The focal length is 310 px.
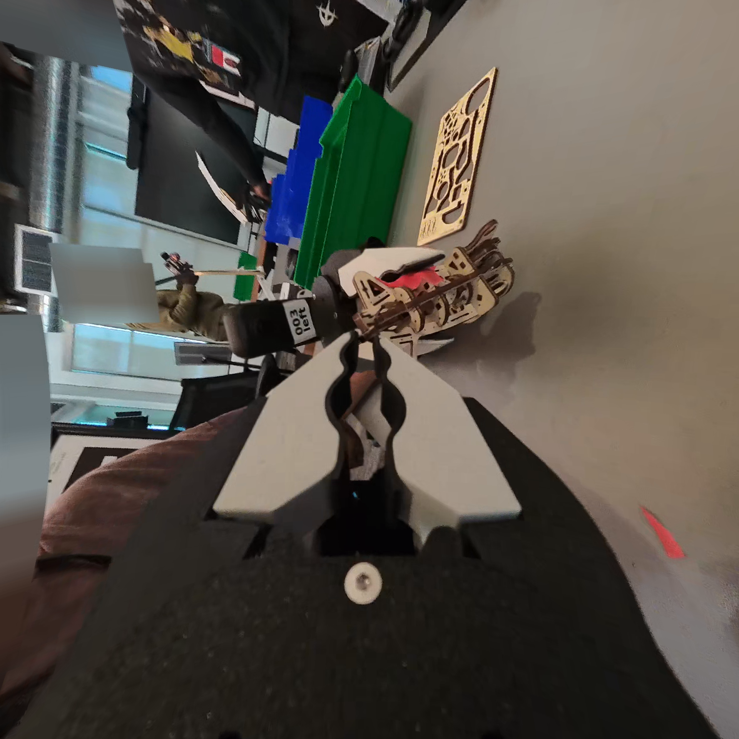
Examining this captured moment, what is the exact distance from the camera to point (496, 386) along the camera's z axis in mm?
264

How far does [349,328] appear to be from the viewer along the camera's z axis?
27.0 cm

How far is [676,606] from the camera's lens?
148 millimetres

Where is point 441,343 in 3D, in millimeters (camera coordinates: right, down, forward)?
(44, -16, 188)

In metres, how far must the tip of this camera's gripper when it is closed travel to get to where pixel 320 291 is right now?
0.14

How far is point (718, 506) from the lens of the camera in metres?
0.14

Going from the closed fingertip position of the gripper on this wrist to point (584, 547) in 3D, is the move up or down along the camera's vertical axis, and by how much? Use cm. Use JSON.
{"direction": "down", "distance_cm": 4.8}

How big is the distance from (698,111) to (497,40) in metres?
0.26

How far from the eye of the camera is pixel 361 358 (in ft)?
0.79

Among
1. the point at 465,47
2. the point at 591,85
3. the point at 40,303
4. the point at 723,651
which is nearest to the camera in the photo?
the point at 723,651

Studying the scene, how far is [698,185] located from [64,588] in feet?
1.86

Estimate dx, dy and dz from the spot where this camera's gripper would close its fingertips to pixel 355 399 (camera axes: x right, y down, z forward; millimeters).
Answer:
(-22, 63, 340)

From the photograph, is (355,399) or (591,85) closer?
(591,85)

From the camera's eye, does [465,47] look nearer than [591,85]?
No

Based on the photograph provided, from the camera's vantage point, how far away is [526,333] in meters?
0.24

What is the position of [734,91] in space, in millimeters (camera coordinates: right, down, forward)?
(183, -140, 156)

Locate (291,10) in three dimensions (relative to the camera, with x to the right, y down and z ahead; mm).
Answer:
(-243, -1118, 967)

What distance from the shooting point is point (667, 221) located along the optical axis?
0.17m

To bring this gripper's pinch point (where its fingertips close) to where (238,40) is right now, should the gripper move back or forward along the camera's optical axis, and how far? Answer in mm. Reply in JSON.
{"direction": "forward", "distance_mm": 838}

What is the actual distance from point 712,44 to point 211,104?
4.924ft

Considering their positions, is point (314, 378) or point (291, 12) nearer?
point (314, 378)

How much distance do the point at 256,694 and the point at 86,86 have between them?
18.862ft

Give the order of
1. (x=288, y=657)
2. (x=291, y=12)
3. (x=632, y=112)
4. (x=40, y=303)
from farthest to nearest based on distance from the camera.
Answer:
(x=40, y=303)
(x=291, y=12)
(x=632, y=112)
(x=288, y=657)

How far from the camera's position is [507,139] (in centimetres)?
29.4

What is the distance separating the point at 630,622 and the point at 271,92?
1.57m

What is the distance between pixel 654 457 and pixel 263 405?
7.83 inches

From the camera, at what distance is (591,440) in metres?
0.19
